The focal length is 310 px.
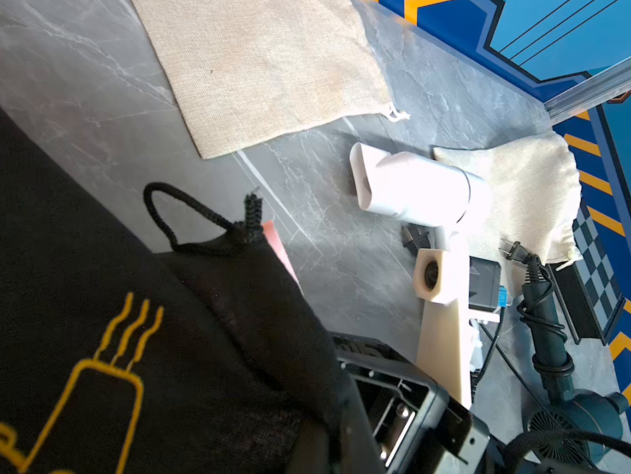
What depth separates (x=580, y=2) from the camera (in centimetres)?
45.1

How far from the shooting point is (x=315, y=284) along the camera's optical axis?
10.92 inches

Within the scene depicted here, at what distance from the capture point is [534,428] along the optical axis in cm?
36.5

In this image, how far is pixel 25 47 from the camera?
20.9 centimetres

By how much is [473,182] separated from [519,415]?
28.3cm

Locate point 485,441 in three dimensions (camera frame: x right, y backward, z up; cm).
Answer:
(8.4, -15.1, -9.3)

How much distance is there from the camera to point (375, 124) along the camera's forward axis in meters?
0.359

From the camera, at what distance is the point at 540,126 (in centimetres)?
60.7

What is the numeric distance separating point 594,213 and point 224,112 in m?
0.781

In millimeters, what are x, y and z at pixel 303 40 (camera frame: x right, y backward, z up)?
(-12, -324, 198)

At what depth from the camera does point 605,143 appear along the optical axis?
2.030 feet

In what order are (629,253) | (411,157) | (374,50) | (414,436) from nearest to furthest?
1. (414,436)
2. (411,157)
3. (374,50)
4. (629,253)

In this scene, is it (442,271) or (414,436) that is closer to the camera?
(414,436)

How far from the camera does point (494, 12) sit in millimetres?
468

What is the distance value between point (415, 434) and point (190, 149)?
233 mm

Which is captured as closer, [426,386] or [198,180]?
[426,386]

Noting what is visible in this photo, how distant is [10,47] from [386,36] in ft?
1.250

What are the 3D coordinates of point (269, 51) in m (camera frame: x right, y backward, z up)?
(-0.044, -0.296, 0.169)

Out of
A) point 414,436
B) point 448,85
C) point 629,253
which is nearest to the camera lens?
point 414,436

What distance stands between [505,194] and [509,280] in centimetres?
12.5

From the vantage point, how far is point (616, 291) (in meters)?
0.530

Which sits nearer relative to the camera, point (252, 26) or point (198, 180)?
point (198, 180)

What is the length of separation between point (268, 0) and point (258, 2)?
13 mm
